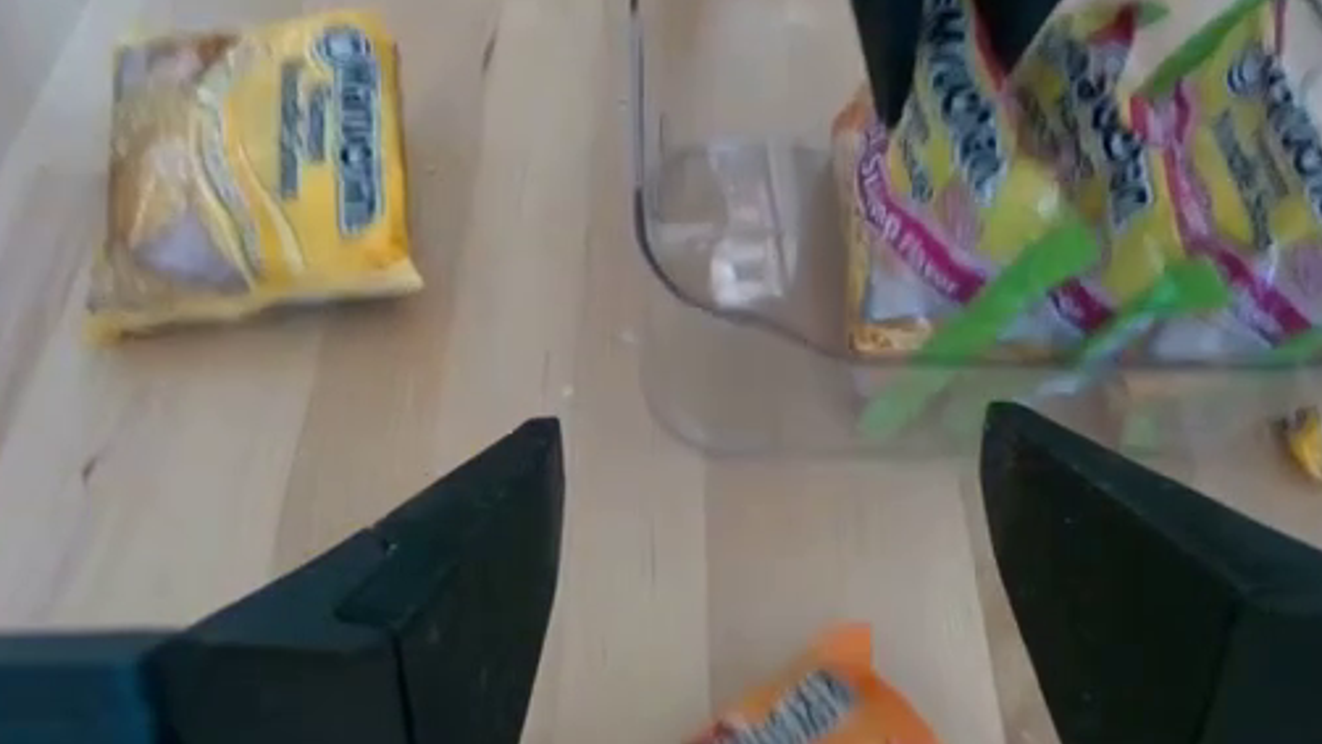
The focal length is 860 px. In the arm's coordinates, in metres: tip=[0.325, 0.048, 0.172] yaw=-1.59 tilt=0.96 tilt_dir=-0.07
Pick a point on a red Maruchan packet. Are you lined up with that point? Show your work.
Red Maruchan packet: at (818, 734)
Where the gripper would land if lowered straight down: (671, 716)
Error right in the picture ~ 0.038 m
Error up in the picture ~ -0.008 m
Picture right, in the arm's axes = (cos(yaw), sin(yaw)) = (cos(-1.59), sin(-1.59)) = (-0.019, -1.000)
Picture up, in the arm's axes = (-sin(yaw), cos(yaw)) = (1.000, -0.019)
Move = error right * picture right + error up * picture up = 0.038 * (-0.019, -1.000) + (-0.008) * (1.000, -0.019) = (-0.009, -0.038) m
Goal = tip + move = (0.325, 0.048) + (-0.009, -0.038) = (0.316, 0.010) m
Distance to move = sqrt((-0.009)**2 + (-0.038)**2) = 0.039 m
Lined up (within 0.02 m)? 0.039 >= 0.02, so no
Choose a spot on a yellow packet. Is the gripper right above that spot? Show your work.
Yellow packet: at (256, 161)
Where the gripper would land if lowered straight down: (671, 716)
Error right in the picture ~ -0.151 m
Error up in the picture ~ 0.170 m
Picture right, in the arm's axes = (cos(yaw), sin(yaw)) = (cos(-1.59), sin(-1.59)) = (-0.019, -1.000)
Picture up, in the arm's axes = (-sin(yaw), cos(yaw)) = (1.000, -0.019)
Move = error right * picture right + error up * picture up = -0.151 * (-0.019, -1.000) + 0.170 * (1.000, -0.019) = (0.173, 0.148) m
Goal = tip + move = (0.325, 0.048) + (0.173, 0.148) = (0.498, 0.196) m
Distance to move = sqrt(0.173**2 + 0.148**2) = 0.228 m
Lined up (within 0.02 m)? 0.228 >= 0.02, so no
